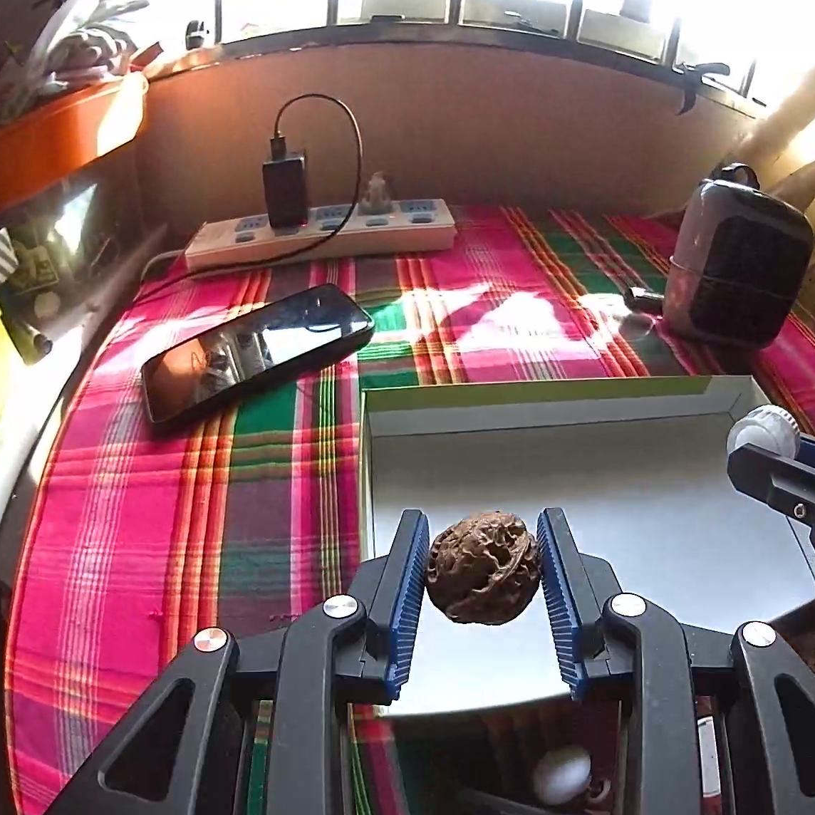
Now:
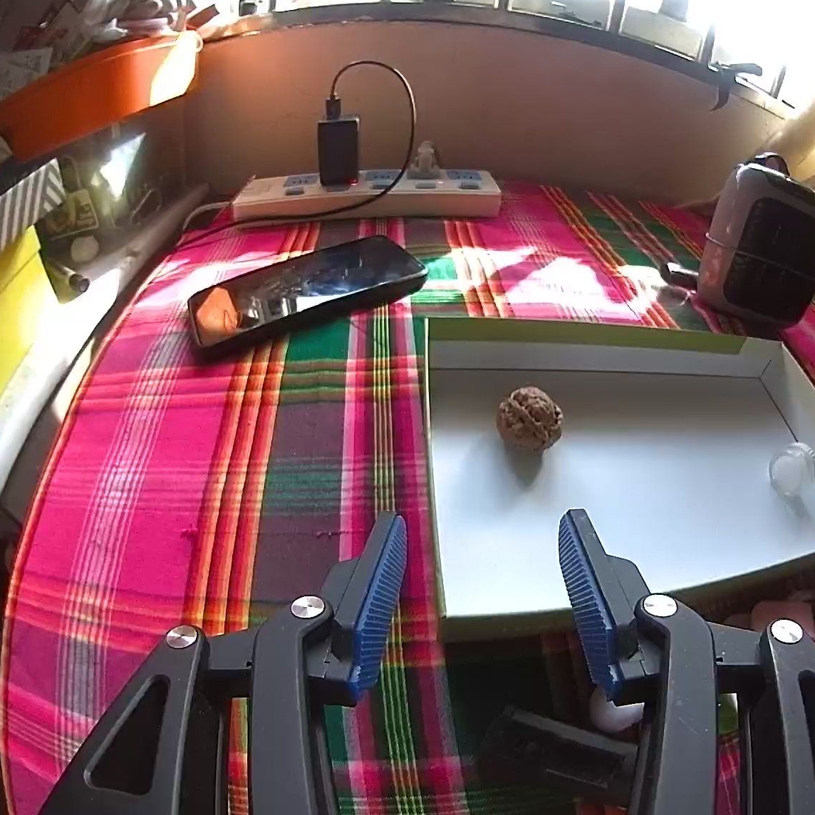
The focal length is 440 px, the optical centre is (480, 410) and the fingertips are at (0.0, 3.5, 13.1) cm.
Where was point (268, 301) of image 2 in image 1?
[219, 366]
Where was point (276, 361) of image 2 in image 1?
[225, 435]
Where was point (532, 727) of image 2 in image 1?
[477, 802]
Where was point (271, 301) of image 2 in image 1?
[222, 366]
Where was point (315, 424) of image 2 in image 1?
[264, 503]
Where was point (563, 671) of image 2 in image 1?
[510, 750]
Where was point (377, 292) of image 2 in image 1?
[324, 350]
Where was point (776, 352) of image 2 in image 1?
[745, 386]
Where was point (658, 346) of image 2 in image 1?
[617, 396]
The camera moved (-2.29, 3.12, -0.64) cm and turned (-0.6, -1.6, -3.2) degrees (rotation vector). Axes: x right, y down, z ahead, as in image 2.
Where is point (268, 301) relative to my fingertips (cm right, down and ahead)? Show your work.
In image 1: (219, 366)
Lens distortion: too large to triangulate
Estimated depth ≈ 24.8 cm
Right of the camera ≈ -13.4 cm
Down from the camera ≈ -6.8 cm
Offset = (right, down, depth) - fingertips = (-13.4, -6.8, 24.8) - (0.0, 3.5, 13.1) = (-13.4, -10.3, 11.7) cm
Between the fingers? no
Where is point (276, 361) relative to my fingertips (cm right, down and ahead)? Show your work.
In image 1: (225, 435)
Lens distortion: too large to triangulate
Estimated depth ≈ 22.9 cm
Right of the camera ≈ -11.6 cm
Down from the camera ≈ -2.8 cm
Offset = (right, down, depth) - fingertips = (-11.6, -2.8, 22.9) - (0.0, 3.5, 13.1) = (-11.6, -6.3, 9.8) cm
Between the fingers? no
